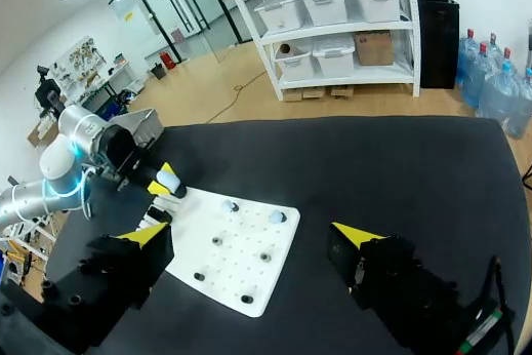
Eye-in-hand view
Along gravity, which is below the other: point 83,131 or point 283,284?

Point 283,284 is lower.

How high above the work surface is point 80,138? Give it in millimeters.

Its height is 192 mm.

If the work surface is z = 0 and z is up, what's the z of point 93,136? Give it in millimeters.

It's 179 mm up.

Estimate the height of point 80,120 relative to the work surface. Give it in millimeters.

It's 217 mm up.

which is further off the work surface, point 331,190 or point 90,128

Point 90,128 is higher.

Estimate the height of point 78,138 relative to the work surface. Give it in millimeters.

It's 195 mm up.

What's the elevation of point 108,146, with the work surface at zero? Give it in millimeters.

Its height is 158 mm.

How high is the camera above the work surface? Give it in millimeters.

The camera is at 272 mm.

